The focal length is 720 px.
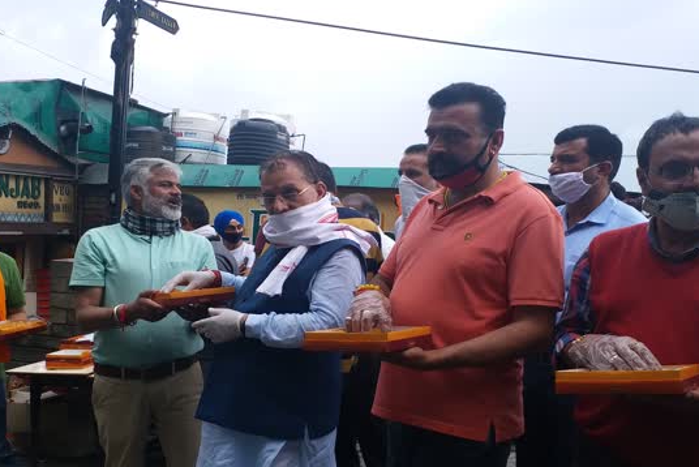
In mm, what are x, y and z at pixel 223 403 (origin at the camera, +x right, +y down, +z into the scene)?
(-479, 648, 2697)

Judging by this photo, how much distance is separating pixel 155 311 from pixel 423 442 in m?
1.33

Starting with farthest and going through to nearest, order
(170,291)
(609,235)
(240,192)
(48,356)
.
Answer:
(240,192)
(48,356)
(170,291)
(609,235)

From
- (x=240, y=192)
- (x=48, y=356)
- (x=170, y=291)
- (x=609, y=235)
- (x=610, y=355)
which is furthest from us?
(x=240, y=192)

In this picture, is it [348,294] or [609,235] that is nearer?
[609,235]

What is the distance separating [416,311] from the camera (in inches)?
92.8

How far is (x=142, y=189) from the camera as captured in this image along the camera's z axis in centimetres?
346

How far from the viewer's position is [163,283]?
3.44 metres

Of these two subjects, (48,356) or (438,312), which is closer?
(438,312)

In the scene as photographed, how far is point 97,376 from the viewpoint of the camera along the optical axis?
3.44 meters

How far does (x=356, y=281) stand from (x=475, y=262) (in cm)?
57

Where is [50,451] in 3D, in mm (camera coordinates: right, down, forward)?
(-2402, 1753, 5654)

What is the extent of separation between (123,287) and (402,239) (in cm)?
142

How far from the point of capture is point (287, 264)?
8.82 ft

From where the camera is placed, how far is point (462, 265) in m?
2.28

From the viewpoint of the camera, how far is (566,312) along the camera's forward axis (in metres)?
2.16

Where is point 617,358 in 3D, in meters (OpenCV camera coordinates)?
(0.65, 0.30, 1.73)

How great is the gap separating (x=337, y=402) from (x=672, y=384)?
1.49 meters

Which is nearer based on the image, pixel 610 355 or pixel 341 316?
pixel 610 355

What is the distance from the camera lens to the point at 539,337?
7.17ft

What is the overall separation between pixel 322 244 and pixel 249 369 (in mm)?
548

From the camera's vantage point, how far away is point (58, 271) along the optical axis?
22.4 ft

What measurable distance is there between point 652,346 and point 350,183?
8.81 meters
